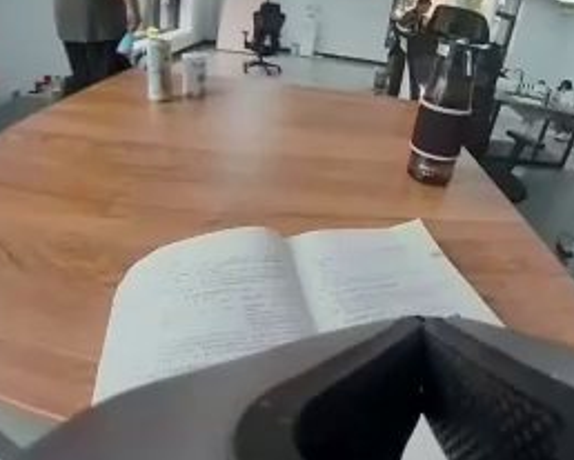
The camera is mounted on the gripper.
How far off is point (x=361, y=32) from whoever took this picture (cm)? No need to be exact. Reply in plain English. The camera is separated from point (x=361, y=32) by 536 centimetres.
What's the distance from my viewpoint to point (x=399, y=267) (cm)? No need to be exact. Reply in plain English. Point (x=399, y=267) appears at a camera distance of 34 centimetres.
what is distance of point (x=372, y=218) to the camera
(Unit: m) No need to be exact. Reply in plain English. The camera sees point (x=372, y=218) at a depth of 0.47 metres.
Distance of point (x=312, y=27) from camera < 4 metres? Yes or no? no
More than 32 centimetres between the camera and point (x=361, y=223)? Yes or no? yes
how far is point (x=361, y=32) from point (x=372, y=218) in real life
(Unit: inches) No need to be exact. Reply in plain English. From point (x=372, y=218) to point (x=361, y=32) it is 242 inches.
